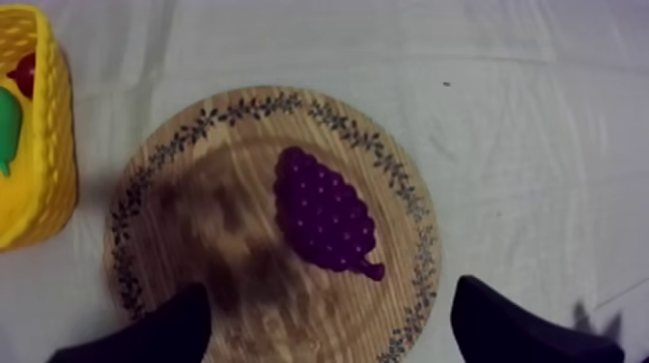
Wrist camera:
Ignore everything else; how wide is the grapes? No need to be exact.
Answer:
3 inches.
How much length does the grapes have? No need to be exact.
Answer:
6 inches.
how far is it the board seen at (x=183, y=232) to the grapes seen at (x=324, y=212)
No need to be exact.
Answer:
6 inches.
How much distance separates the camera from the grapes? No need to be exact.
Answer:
15 inches.
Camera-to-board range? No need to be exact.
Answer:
14 inches.
